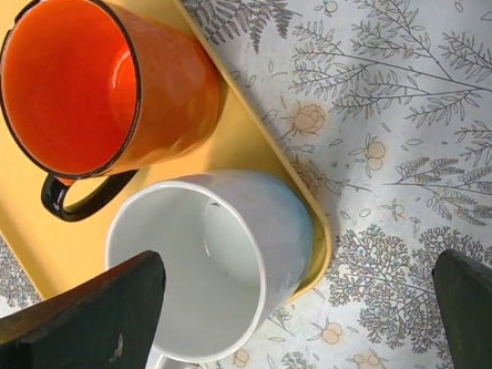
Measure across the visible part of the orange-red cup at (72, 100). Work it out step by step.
Actual size ≈ 10.0 cm
Endpoints: (15, 138), (177, 32)
Apparent size = √((177 − 15)² + (138 − 32)²) = 194 px
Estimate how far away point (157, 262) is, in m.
0.143
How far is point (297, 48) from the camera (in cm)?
28.2
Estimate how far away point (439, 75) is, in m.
0.260
